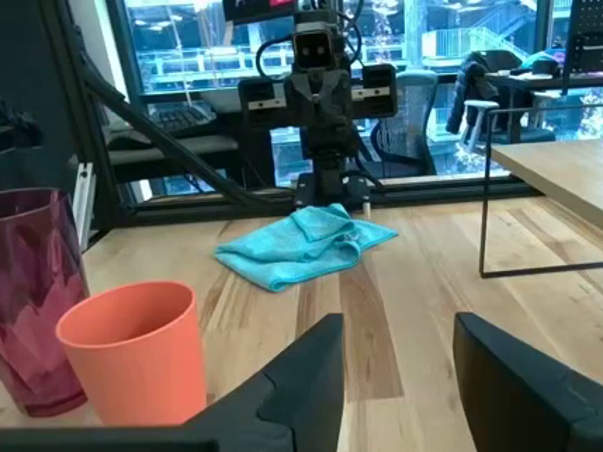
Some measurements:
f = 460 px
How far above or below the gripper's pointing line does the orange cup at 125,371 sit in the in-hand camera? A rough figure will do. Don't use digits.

Ten centimetres down

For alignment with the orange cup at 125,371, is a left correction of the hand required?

Yes

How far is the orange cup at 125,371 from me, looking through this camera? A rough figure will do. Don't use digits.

Twenty-six centimetres

